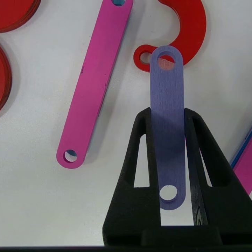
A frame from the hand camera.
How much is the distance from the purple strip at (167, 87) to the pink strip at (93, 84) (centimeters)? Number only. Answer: 6.0
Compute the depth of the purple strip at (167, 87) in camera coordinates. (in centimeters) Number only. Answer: 12.0
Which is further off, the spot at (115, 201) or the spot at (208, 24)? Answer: spot at (208, 24)
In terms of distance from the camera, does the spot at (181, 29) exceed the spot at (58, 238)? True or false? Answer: False
